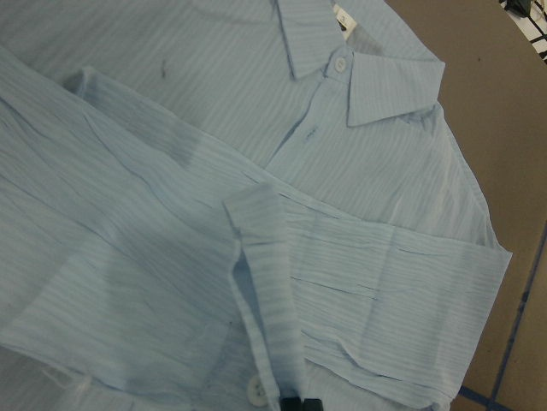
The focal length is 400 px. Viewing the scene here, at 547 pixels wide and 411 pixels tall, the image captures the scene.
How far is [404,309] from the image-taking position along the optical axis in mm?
373

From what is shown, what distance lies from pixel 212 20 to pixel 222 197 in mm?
125

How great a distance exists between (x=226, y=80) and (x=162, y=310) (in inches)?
6.53

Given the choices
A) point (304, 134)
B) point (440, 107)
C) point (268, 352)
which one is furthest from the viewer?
point (440, 107)

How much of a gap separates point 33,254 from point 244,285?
0.128 metres

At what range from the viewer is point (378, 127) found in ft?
1.169

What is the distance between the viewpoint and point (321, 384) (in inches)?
12.94

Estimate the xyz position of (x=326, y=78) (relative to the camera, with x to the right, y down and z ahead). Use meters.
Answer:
(0.043, -0.107, 0.328)

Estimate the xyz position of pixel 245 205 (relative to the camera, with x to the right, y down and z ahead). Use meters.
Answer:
(-0.015, -0.001, 0.210)

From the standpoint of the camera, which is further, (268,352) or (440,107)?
(440,107)

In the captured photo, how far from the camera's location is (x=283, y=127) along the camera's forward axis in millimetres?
309

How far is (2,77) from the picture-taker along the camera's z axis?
22.1cm

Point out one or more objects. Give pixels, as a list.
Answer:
- white button (255, 390)

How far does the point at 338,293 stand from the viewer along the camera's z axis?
0.336 metres

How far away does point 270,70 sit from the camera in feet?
0.997

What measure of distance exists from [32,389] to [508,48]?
548mm

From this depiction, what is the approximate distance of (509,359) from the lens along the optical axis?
461mm

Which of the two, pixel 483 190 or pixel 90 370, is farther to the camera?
pixel 483 190
